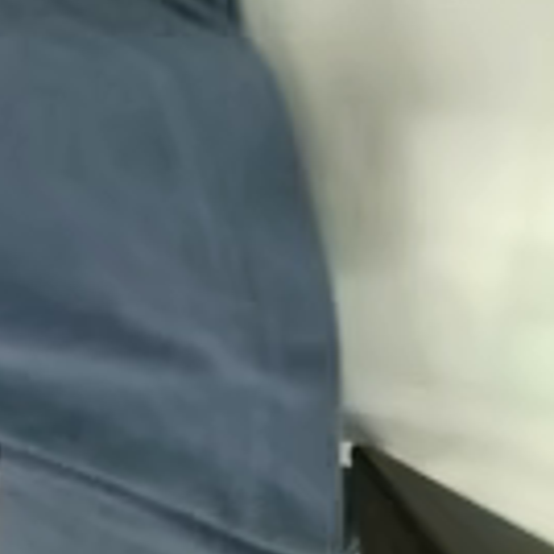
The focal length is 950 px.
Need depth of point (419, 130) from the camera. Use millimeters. 165
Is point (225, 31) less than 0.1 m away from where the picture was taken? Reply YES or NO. NO.
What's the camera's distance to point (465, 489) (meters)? 0.227
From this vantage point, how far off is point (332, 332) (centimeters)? 20.5
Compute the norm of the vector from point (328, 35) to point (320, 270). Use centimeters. 5.3
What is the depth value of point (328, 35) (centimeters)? 15.8
